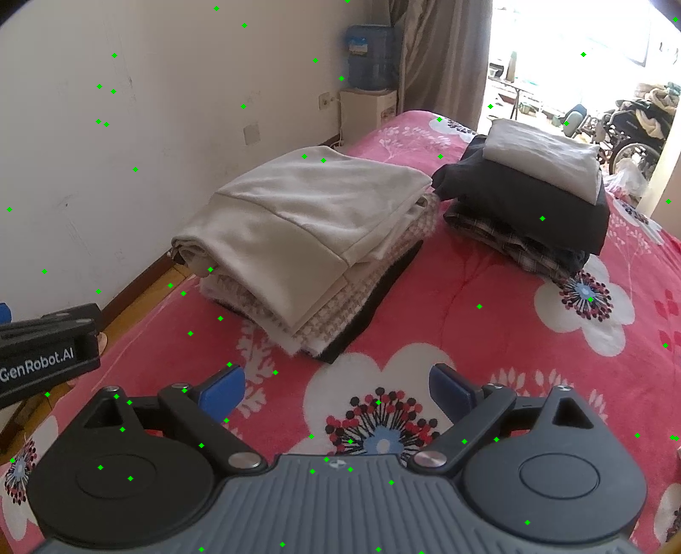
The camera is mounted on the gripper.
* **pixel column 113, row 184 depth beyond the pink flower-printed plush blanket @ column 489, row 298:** 17 inches
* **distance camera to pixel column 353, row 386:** 12 inches
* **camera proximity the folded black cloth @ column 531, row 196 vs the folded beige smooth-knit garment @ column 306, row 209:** the folded beige smooth-knit garment
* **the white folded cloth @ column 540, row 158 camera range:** 13 inches
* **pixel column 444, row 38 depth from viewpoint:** 45 inches
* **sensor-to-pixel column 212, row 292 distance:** 15 inches
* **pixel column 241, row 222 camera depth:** 12 inches
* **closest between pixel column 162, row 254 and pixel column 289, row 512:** pixel column 289, row 512
